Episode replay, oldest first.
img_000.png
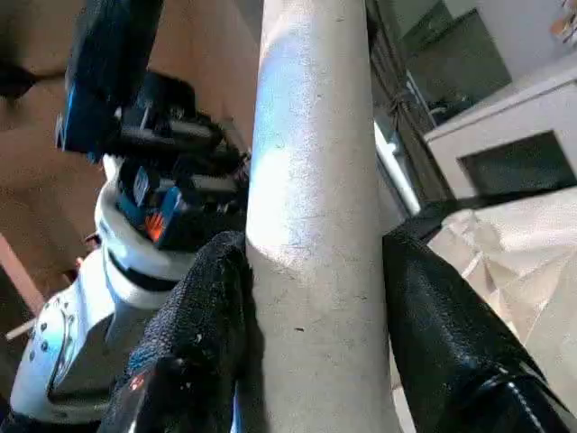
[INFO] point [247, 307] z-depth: 9.0 centimetres
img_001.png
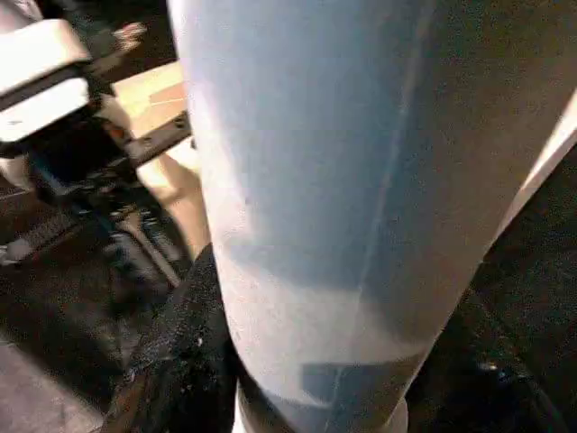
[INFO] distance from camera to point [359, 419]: 7.8 centimetres
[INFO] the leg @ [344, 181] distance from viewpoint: 4.5 centimetres
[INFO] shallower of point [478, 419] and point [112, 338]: Point [478, 419]
